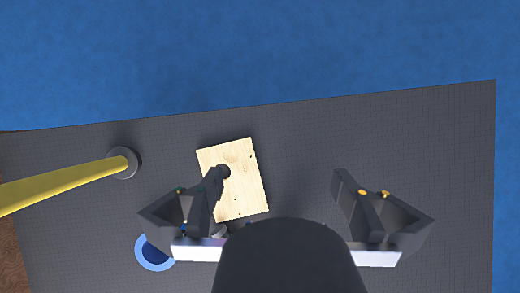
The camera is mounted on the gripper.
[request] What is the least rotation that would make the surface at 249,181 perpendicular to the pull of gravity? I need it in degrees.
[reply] 0
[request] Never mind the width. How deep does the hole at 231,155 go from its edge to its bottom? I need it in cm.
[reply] 0.4
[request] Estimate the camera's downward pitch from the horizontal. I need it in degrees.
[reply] 84
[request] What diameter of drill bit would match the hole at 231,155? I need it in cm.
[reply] 4.1
